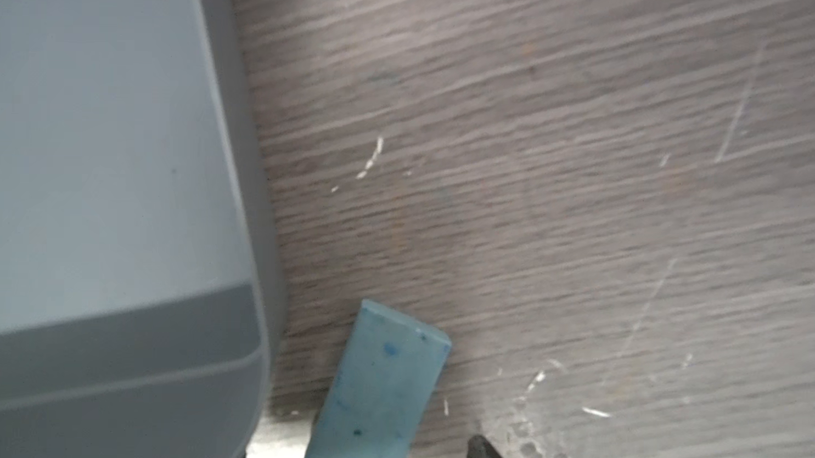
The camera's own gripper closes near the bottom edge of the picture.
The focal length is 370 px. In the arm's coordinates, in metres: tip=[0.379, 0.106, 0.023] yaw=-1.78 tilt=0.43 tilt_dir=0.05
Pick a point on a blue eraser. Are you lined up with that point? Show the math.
Blue eraser: pixel (378, 396)
Going straight down, the gripper lands at: (369, 443)
Offset right in the picture ~ 0.003 m
Offset up in the picture ~ 0.012 m
Picture right, in the arm's axes = (cos(yaw), sin(yaw)) = (cos(-1.78), sin(-1.78)) = (-0.208, -0.978)
Picture up, in the arm's axes = (-sin(yaw), cos(yaw)) = (0.978, -0.208)
Move = offset right * picture right + offset up * picture up = 0.003 * (-0.208, -0.978) + 0.012 * (0.978, -0.208) = (0.011, -0.005) m
Goal = tip + move = (0.379, 0.106) + (0.011, -0.005) = (0.390, 0.101) m
Distance to move = sqrt(0.011**2 + (-0.005)**2) = 0.012 m
Lined up (within 0.02 m)? 0.012 < 0.02, so yes
